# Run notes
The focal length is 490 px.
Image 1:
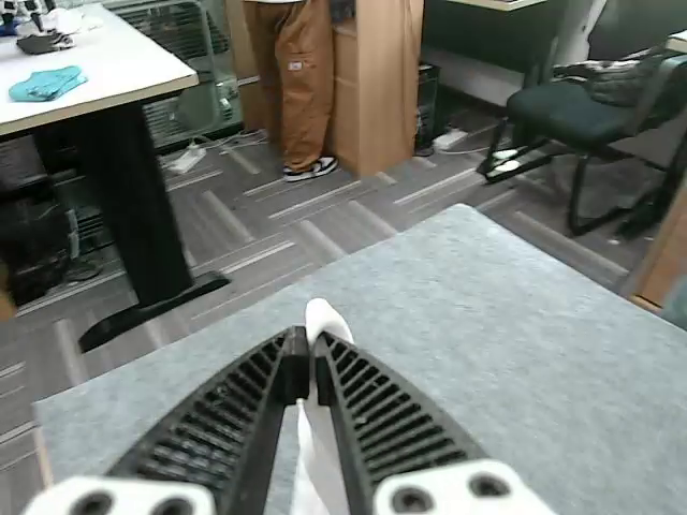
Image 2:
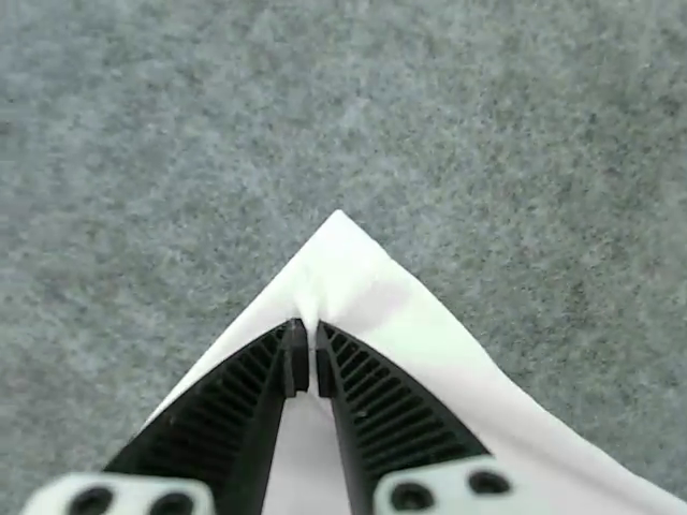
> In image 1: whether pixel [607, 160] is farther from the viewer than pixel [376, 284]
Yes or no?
yes
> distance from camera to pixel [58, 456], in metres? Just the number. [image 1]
0.5
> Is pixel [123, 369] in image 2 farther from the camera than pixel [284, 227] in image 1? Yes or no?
no
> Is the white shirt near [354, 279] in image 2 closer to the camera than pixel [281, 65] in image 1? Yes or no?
yes
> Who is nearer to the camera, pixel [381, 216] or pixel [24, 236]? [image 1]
pixel [24, 236]
